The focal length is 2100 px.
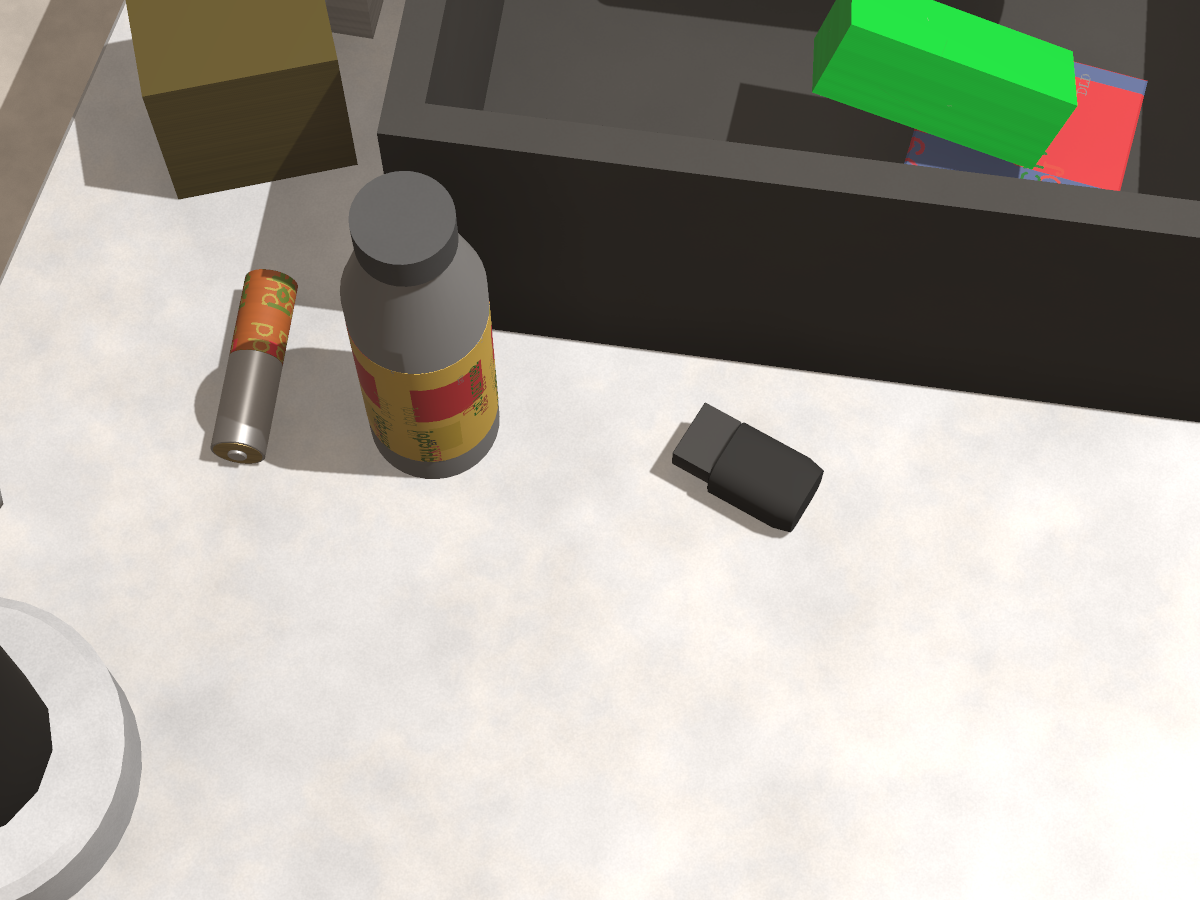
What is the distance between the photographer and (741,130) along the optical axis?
0.75 meters

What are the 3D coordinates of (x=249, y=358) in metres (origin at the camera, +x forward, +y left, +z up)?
(0.700, 0.117, 0.031)

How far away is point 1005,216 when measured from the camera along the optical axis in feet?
2.00

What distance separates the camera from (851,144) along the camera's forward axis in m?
0.75

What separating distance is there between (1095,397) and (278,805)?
301 mm

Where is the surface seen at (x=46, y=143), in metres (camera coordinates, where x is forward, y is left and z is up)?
(1.743, 0.460, 0.255)

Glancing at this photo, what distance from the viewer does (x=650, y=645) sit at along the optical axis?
0.68m

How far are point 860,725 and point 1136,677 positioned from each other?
91 mm

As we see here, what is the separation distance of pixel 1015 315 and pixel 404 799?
0.25 metres

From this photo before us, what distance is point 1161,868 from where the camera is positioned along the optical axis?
0.65 metres

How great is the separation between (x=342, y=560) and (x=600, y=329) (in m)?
0.12

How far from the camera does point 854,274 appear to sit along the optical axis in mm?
653

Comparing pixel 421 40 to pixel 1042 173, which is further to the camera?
pixel 1042 173

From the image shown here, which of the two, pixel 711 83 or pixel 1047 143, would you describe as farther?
pixel 711 83

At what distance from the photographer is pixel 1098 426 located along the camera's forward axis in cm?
71.2

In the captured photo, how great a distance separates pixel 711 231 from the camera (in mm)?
642

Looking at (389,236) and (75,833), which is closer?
(389,236)
